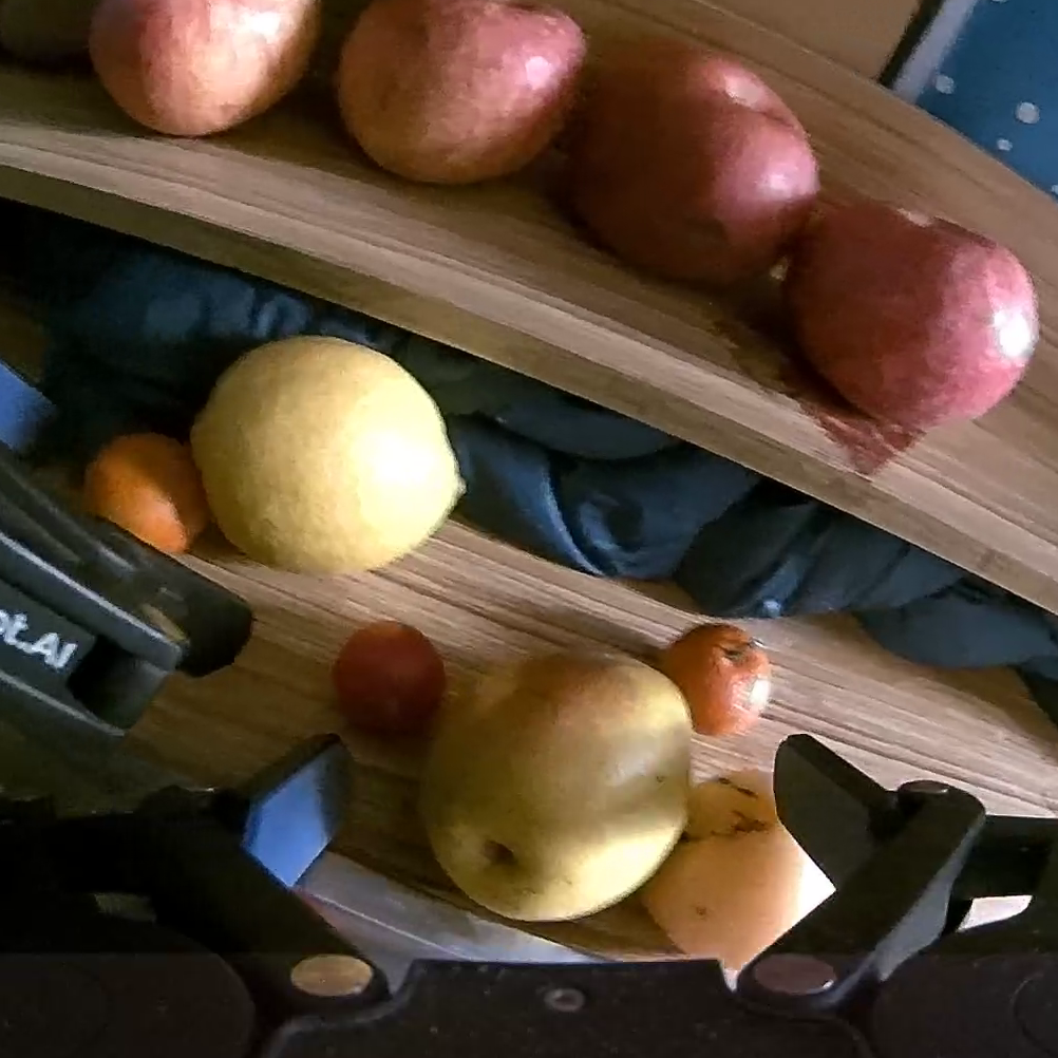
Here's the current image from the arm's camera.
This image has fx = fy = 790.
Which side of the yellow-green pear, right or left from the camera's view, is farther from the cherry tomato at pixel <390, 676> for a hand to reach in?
Right

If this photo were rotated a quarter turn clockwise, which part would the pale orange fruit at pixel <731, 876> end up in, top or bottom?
Bottom

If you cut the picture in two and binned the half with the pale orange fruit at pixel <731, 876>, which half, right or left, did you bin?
Right

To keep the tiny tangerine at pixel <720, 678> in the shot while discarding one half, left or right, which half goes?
Left

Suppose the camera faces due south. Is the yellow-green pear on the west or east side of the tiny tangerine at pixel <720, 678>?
East

